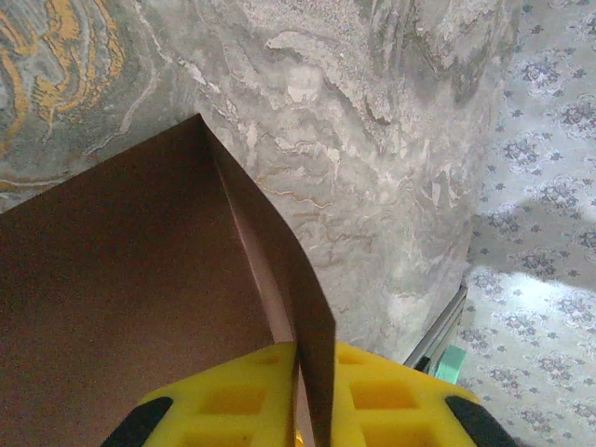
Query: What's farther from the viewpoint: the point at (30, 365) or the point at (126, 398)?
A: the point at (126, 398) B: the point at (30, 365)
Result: A
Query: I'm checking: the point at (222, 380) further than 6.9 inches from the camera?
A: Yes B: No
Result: B
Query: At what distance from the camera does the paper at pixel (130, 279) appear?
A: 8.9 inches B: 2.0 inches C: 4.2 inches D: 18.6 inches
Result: C
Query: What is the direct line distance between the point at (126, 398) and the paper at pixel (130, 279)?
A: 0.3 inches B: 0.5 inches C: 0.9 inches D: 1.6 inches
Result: D
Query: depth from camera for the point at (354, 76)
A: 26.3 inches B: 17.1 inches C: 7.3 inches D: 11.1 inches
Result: C
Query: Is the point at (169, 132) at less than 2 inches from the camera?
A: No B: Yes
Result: A
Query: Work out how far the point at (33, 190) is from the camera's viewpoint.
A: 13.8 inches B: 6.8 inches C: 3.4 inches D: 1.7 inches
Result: C
